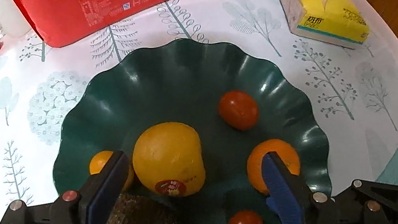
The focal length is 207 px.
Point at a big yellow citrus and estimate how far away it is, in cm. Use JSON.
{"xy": [168, 159], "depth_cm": 12.3}
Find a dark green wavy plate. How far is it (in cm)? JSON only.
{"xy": [159, 80], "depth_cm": 19.5}
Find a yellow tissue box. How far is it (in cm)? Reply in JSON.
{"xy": [325, 6], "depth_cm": 20.9}
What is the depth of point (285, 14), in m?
0.27
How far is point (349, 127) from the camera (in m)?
0.20
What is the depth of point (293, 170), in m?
0.14
